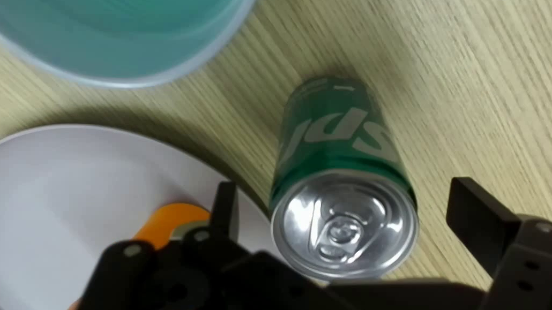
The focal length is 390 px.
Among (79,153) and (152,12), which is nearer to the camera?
(152,12)

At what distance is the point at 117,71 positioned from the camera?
0.113 metres

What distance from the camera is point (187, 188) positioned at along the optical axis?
265mm

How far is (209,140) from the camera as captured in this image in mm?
252

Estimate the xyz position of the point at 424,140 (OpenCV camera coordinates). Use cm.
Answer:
(9.0, -0.9, 23.8)

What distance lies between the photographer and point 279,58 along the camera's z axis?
22.3 centimetres

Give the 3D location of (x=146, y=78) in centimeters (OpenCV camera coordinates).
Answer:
(-3.7, -2.1, 10.9)

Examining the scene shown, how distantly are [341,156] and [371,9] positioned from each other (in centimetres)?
10.5

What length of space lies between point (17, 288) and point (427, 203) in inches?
13.17

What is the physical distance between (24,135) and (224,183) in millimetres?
168

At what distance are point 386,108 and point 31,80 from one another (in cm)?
22.0

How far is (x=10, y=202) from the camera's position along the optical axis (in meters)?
0.286

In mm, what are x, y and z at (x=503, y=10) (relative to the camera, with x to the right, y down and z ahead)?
(116, -73, 200)

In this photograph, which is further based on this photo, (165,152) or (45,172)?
(45,172)

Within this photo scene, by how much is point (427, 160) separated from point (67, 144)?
9.04 inches

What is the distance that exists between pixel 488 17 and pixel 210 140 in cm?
17.1

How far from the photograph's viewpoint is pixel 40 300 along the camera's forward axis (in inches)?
13.18

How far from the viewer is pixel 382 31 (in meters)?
0.211

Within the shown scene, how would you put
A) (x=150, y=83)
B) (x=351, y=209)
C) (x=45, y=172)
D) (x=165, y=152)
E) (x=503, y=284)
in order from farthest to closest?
(x=45, y=172) → (x=165, y=152) → (x=351, y=209) → (x=150, y=83) → (x=503, y=284)

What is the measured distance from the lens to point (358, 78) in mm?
224

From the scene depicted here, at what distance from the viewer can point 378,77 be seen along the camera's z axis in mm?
223

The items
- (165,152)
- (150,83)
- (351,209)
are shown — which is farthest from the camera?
(165,152)
